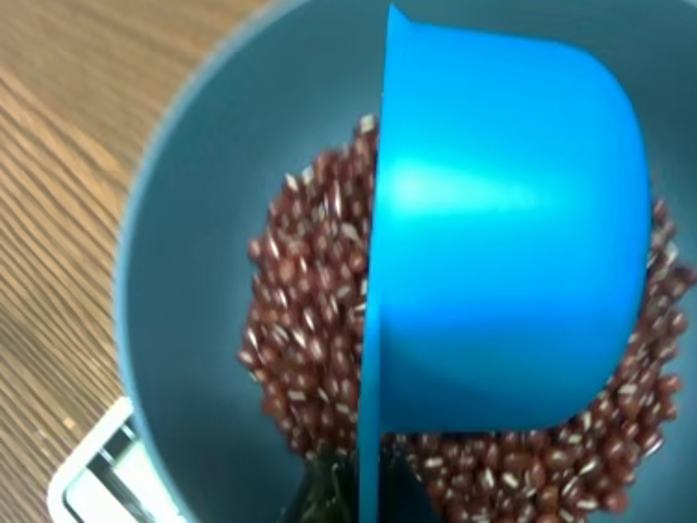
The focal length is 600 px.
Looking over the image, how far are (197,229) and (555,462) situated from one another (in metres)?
0.11

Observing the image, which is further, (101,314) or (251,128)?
(101,314)

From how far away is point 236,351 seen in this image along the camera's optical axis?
17.2cm

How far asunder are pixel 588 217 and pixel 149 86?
23.0 cm

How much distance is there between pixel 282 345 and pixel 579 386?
9.2 cm

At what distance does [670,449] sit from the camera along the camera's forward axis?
0.521 ft

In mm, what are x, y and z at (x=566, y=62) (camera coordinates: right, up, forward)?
(40, 36, 108)

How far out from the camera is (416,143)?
0.315 ft

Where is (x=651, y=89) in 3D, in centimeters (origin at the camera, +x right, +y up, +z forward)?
(8.5, 4.8, 16.4)

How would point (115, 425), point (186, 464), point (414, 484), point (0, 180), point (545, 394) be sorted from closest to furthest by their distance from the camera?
point (414, 484)
point (545, 394)
point (186, 464)
point (115, 425)
point (0, 180)

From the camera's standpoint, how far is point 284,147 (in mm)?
182

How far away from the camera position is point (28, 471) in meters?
0.22

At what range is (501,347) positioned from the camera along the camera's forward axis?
9.5cm

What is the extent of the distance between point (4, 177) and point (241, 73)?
0.16 metres

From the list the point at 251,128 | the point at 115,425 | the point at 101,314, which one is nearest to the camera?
the point at 251,128

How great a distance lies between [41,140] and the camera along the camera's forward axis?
0.27 metres

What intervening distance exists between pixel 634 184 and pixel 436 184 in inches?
1.39

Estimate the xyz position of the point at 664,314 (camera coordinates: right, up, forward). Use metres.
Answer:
(0.093, -0.016, 0.172)

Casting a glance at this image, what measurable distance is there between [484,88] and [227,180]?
0.289 feet

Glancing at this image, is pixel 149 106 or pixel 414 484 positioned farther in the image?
pixel 149 106

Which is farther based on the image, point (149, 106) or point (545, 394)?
point (149, 106)

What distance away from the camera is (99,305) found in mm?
240

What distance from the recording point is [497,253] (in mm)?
93
